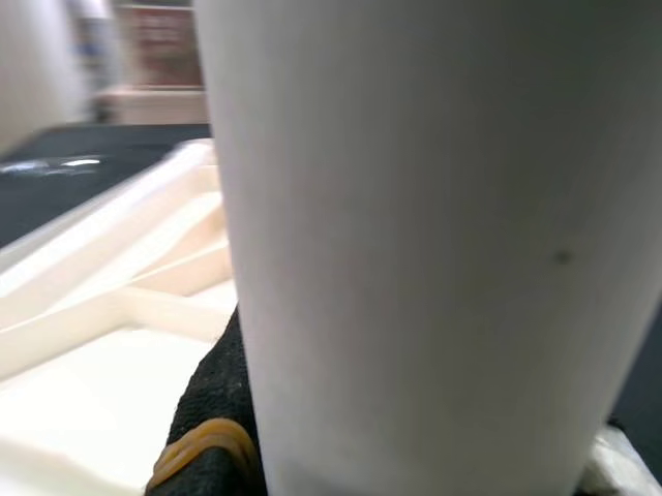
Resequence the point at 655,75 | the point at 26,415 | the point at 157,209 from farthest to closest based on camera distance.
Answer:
the point at 157,209
the point at 26,415
the point at 655,75

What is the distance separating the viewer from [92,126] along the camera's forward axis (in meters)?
0.820

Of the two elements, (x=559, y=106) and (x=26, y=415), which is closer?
(x=559, y=106)

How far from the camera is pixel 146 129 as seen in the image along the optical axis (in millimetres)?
809

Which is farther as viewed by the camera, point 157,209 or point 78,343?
point 157,209

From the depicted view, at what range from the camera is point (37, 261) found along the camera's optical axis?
1.054ft

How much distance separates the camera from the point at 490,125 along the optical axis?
0.041 meters

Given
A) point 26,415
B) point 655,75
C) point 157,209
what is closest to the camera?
point 655,75

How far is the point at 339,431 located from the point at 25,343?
295 millimetres

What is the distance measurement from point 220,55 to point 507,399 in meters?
0.056

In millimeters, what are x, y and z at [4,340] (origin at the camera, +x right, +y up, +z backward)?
(-211, -60, -268)

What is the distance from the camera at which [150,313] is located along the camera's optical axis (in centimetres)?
30.2

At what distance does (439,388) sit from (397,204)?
26 mm

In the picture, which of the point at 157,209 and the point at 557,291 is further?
the point at 157,209

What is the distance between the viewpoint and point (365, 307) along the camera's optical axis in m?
0.051

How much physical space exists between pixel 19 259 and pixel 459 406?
0.361 metres

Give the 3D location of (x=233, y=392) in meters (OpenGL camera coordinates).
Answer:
(-0.016, -0.023, -0.066)

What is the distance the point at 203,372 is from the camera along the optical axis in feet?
0.229

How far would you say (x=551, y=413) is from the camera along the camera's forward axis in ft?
0.190

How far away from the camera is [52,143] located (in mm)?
738

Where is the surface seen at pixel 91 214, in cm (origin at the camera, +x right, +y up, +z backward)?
(-21.2, 2.8, -36.8)

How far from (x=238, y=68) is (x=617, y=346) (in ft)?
0.200
